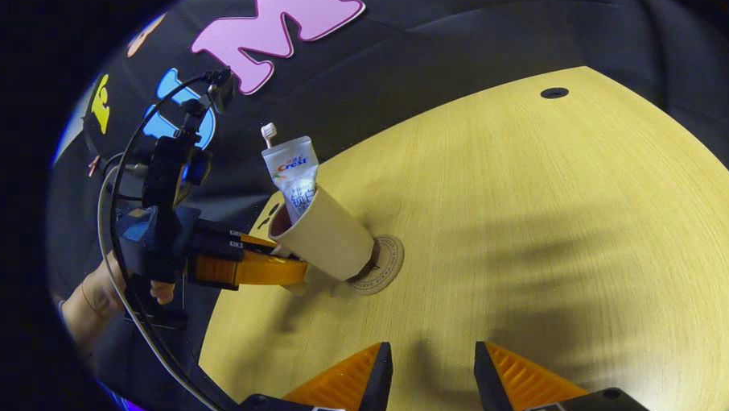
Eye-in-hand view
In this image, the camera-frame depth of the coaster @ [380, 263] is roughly 31.6 cm.
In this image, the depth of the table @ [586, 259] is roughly 14.9 cm.
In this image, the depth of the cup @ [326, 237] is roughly 27.3 cm.
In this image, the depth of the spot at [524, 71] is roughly 40.9 cm.
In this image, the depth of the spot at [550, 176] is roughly 22.9 cm.
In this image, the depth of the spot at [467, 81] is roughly 47.7 cm.
